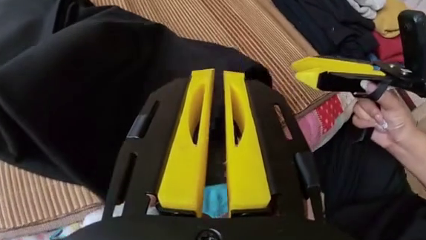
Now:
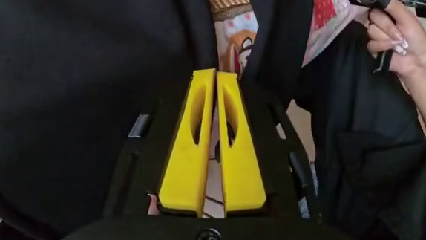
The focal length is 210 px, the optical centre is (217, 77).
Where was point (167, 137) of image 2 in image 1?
on the gripper
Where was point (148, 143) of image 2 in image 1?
on the gripper
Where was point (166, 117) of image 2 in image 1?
on the gripper
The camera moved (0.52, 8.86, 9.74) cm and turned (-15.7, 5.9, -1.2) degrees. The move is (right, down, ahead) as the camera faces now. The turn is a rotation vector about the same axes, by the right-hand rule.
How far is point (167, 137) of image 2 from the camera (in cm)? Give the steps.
In image 1: it moves with the camera, so can't triangulate
Depth: about 8.3 cm
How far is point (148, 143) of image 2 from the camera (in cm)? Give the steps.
In image 1: it moves with the camera, so can't triangulate
Depth: about 7.9 cm
